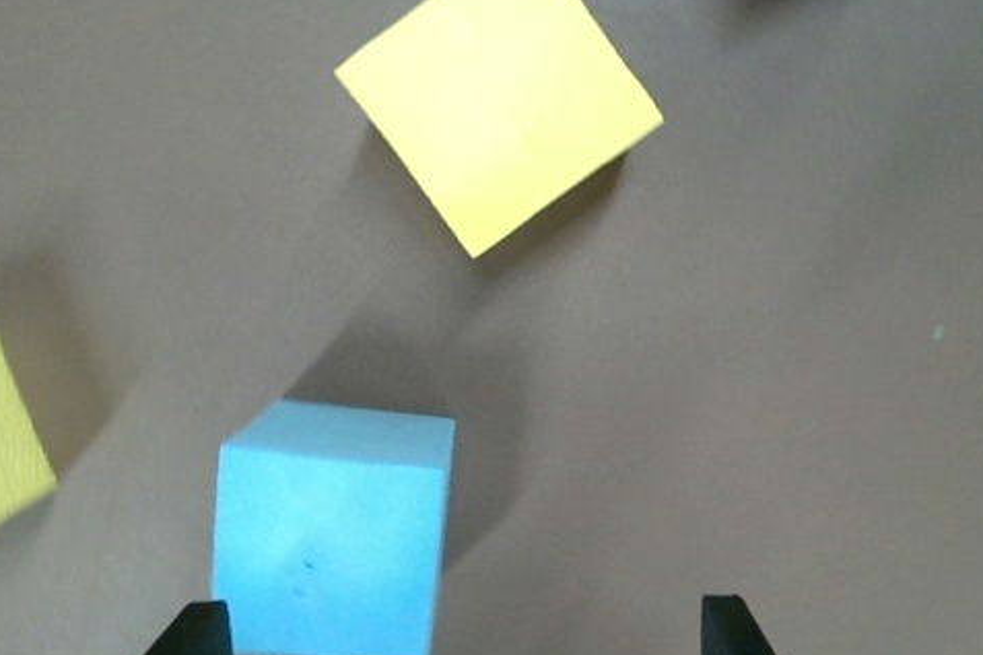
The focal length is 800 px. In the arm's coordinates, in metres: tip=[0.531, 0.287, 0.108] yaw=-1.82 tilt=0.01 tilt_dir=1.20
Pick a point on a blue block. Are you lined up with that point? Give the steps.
Blue block: pixel (330, 530)
Going straight down, the gripper lands at: (487, 459)
Error right in the picture ≈ -0.041 m
Error up in the picture ≈ -0.002 m
Picture right, in the arm's axes = (cos(yaw), sin(yaw)) = (cos(-1.82), sin(-1.82)) = (-0.247, -0.969)
Picture up, in the arm's axes = (-sin(yaw), cos(yaw)) = (0.969, -0.247)
Move = error right * picture right + error up * picture up = -0.041 * (-0.247, -0.969) + (-0.002) * (0.969, -0.247) = (0.008, 0.040) m
Goal = tip + move = (0.531, 0.287) + (0.008, 0.040) = (0.539, 0.327) m
Length of the move = sqrt(0.008^2 + 0.040^2) = 0.041 m
Lined up (within 0.02 m)? 0.041 >= 0.02, so no
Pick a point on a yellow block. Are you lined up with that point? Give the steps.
Yellow block: pixel (499, 91)
Going straight down, the gripper lands at: (487, 459)
Error right in the picture ≈ 0.007 m
Error up in the picture ≈ 0.113 m
Picture right, in the arm's axes = (cos(yaw), sin(yaw)) = (cos(-1.82), sin(-1.82)) = (-0.247, -0.969)
Picture up, in the arm's axes = (-sin(yaw), cos(yaw)) = (0.969, -0.247)
Move = error right * picture right + error up * picture up = 0.007 * (-0.247, -0.969) + 0.113 * (0.969, -0.247) = (0.108, -0.035) m
Goal = tip + move = (0.531, 0.287) + (0.108, -0.035) = (0.639, 0.252) m
Length of the move = sqrt(0.108^2 + (-0.035)^2) = 0.114 m
Lined up (within 0.02 m)? 0.114 >= 0.02, so no
